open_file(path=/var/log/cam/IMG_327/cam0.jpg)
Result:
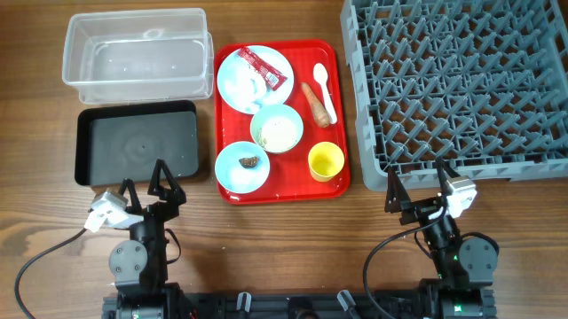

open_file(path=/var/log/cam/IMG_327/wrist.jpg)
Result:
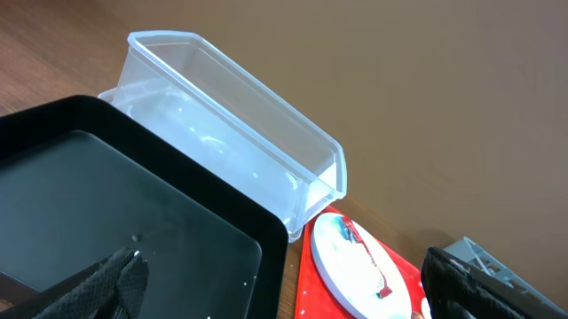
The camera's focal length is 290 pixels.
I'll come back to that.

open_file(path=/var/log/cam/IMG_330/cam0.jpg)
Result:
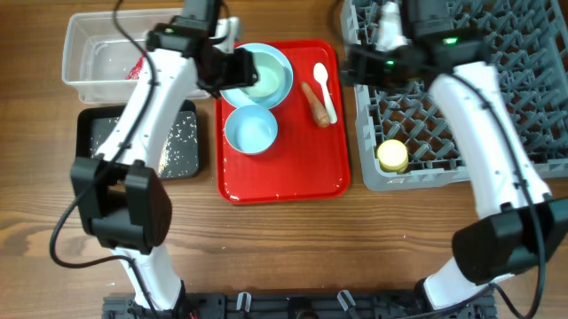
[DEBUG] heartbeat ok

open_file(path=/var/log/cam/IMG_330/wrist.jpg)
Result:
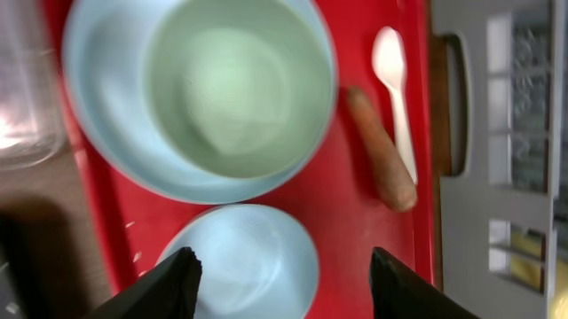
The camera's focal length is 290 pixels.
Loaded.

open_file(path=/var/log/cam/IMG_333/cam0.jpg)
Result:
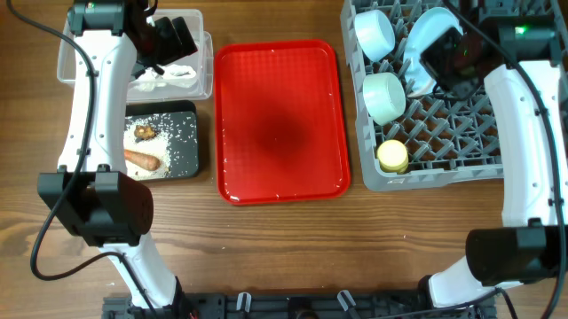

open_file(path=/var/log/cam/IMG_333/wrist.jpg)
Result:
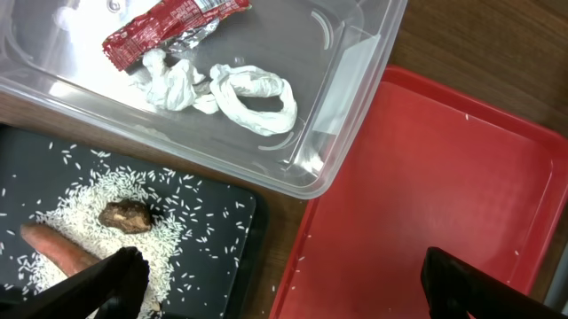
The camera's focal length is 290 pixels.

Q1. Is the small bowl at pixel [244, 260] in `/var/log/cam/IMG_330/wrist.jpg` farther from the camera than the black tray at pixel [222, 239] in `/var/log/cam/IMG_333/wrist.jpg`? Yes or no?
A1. No

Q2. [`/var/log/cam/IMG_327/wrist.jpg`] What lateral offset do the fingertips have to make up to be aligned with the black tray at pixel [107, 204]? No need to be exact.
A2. Left 16 centimetres

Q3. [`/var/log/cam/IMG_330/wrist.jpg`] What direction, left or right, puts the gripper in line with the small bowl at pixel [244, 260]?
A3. Left

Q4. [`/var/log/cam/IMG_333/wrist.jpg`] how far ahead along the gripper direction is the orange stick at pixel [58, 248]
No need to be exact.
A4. ~12 centimetres

